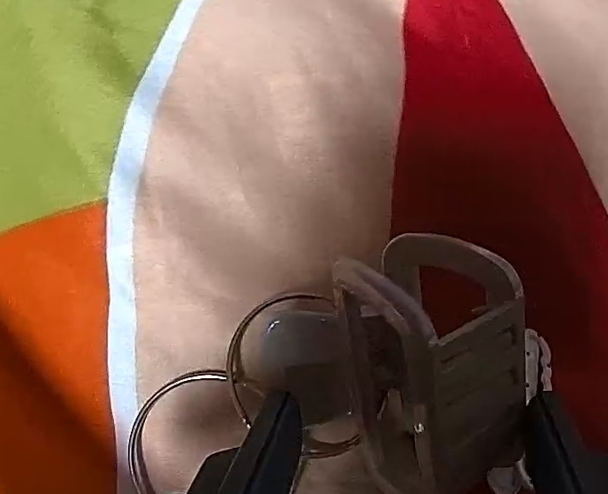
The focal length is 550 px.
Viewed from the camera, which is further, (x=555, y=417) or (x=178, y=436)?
(x=178, y=436)

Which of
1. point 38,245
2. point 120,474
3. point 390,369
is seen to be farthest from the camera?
point 38,245

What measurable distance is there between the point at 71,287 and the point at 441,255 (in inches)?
4.05

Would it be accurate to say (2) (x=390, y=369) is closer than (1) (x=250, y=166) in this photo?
Yes

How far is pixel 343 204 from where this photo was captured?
15.7 cm

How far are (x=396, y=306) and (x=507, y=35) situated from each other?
12.7 centimetres

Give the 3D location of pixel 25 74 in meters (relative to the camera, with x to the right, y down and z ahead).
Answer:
(-0.101, -0.060, 0.169)

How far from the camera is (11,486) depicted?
106mm

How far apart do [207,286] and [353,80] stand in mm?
76

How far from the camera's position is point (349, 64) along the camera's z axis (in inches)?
6.49

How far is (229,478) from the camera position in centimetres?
9.0

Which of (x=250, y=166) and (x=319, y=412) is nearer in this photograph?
(x=319, y=412)

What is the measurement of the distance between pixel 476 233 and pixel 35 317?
0.448ft

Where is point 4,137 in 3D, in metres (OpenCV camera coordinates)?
(-0.105, -0.037, 0.166)

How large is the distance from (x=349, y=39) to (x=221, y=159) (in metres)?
0.058

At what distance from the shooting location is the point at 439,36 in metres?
0.172

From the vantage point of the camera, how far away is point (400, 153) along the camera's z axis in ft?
0.531

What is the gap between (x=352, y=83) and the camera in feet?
0.536

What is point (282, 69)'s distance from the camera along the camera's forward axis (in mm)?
161

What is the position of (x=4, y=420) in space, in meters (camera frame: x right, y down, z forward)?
(-0.079, 0.043, 0.121)

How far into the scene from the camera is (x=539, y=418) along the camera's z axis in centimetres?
9.3

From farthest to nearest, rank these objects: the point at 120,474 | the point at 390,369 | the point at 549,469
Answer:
the point at 120,474
the point at 390,369
the point at 549,469

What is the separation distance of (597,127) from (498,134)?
4.3 centimetres
